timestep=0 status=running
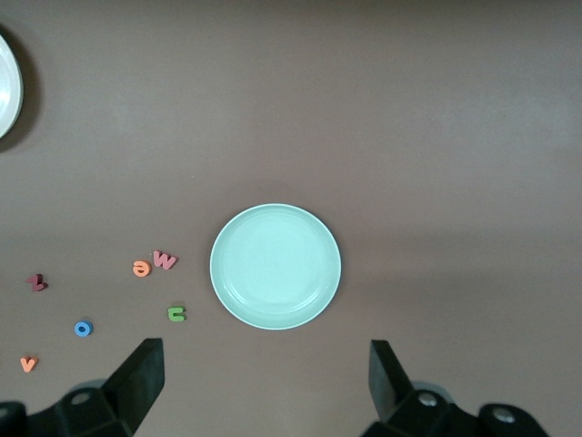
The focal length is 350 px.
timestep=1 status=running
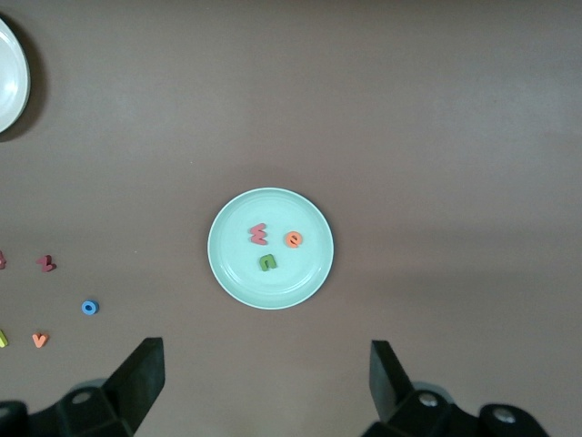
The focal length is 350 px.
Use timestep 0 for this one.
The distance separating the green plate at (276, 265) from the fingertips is 39 centimeters.
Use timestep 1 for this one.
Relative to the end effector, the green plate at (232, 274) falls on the left.
